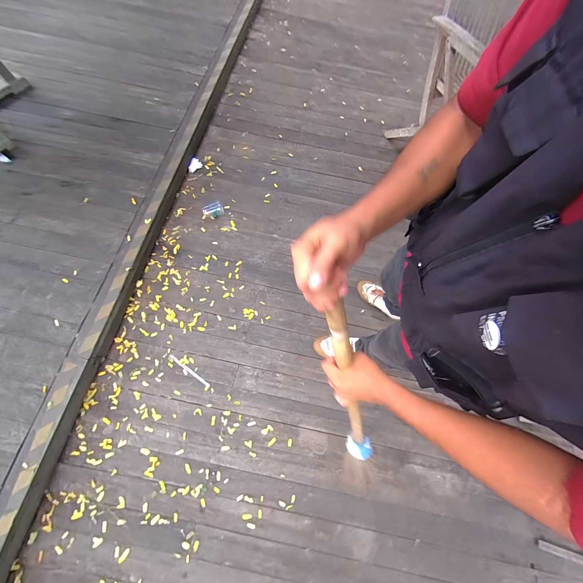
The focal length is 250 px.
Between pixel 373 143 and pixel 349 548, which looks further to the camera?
pixel 373 143

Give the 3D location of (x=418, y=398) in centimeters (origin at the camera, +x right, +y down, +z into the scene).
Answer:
(18.9, 16.0, 38.0)

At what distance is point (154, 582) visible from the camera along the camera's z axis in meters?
0.96

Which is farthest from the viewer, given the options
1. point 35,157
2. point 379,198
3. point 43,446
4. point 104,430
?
point 35,157

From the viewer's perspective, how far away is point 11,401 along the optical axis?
1.02 metres

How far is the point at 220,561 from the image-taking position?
970 mm

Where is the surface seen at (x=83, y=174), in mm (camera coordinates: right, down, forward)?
(-1115, -626, 1366)

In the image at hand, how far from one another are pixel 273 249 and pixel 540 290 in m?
1.23

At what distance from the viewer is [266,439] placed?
1096mm

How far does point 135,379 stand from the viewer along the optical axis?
45.45 inches

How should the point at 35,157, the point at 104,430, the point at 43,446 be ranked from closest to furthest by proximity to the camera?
the point at 43,446 < the point at 104,430 < the point at 35,157

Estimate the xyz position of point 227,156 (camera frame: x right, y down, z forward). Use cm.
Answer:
(-39.0, -82.2, 155.2)

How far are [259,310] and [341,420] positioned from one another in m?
0.63

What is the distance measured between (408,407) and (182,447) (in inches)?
42.12

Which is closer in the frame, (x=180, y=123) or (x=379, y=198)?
(x=379, y=198)

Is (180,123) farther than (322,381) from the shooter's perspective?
Yes

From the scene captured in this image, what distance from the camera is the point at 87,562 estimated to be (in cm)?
97.0

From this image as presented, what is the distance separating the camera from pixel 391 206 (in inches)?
12.86

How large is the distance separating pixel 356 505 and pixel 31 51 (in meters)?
3.26

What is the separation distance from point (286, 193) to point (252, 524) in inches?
62.14

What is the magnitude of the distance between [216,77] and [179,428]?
205.3 cm

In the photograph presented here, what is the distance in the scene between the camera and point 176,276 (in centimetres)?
131.4

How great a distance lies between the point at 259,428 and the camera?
43.73 inches
